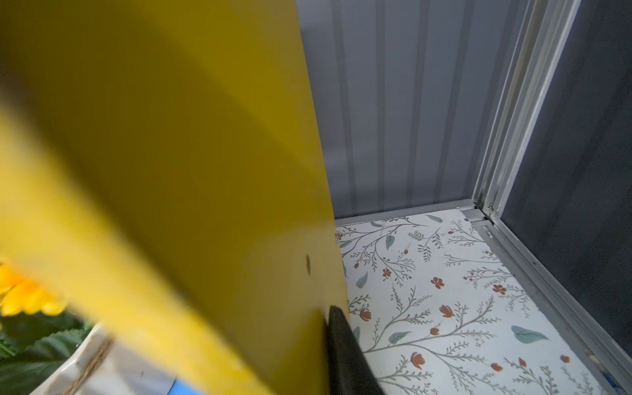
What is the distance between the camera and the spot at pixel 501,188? Maybe 38.8 cm.
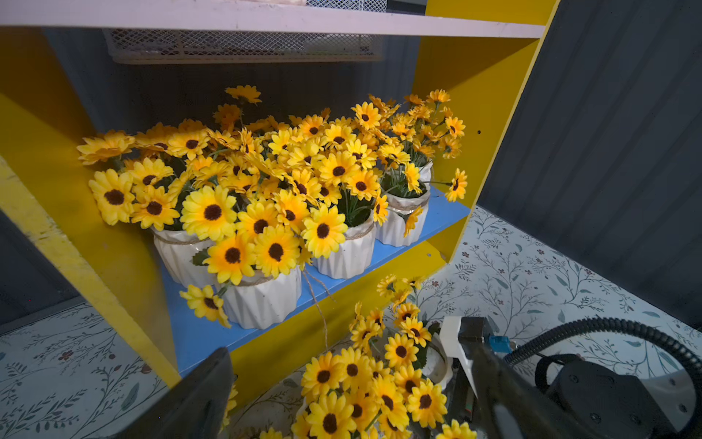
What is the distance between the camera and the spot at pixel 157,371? Maybe 21.2 cm.
